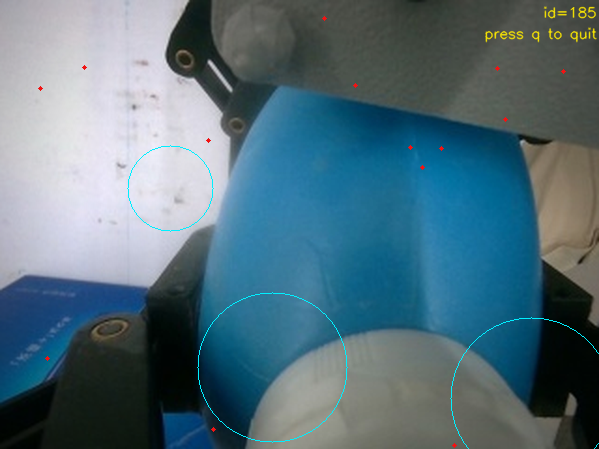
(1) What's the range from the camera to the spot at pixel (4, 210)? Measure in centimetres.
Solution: Approx. 31.4 centimetres
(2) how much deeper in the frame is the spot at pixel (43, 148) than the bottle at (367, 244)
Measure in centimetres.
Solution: Approx. 24.4 centimetres
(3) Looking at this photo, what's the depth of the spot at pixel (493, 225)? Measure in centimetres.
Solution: Approx. 6.5 centimetres
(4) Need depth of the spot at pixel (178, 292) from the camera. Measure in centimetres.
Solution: Approx. 7.7 centimetres
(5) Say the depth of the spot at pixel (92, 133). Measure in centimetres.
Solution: Approx. 30.4 centimetres
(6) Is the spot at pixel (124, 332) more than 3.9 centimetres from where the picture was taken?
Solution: Yes
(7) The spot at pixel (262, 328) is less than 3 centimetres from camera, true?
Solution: No
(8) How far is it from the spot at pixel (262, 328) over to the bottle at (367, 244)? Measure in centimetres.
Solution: Approx. 2.2 centimetres
